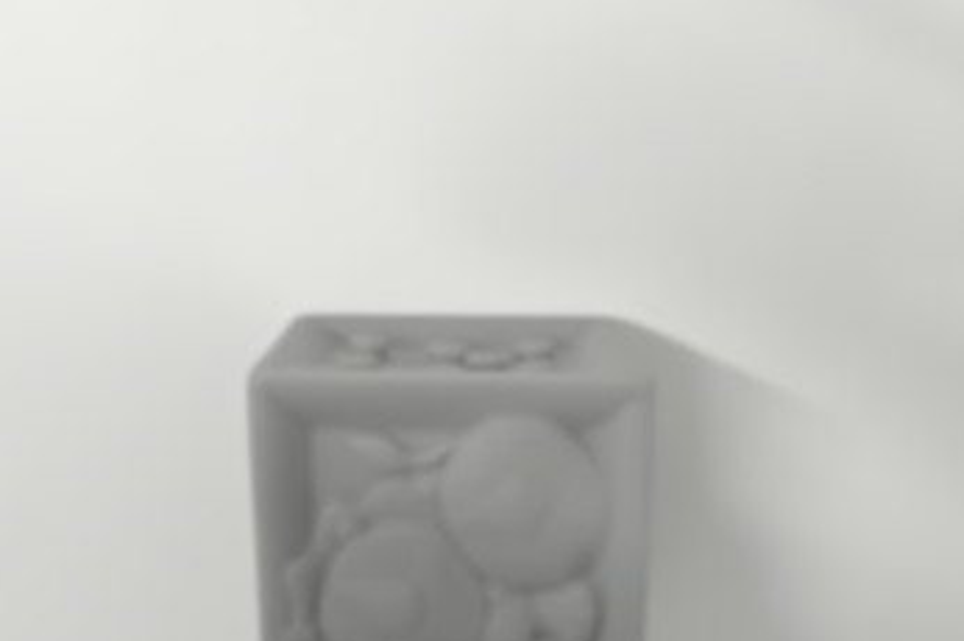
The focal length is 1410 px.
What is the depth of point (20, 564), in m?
0.242
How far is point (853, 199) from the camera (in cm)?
22.6
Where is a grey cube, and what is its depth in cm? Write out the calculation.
Location: (447, 466)
Opposite edges: (257, 529), (647, 529)
Apparent span = 647 − 257 = 390 px
Real span ≈ 5.2 cm
Depth = focal length × real span / apparent span = 1410 × 5.2 / 390 = 18.8 cm
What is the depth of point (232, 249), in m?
0.227
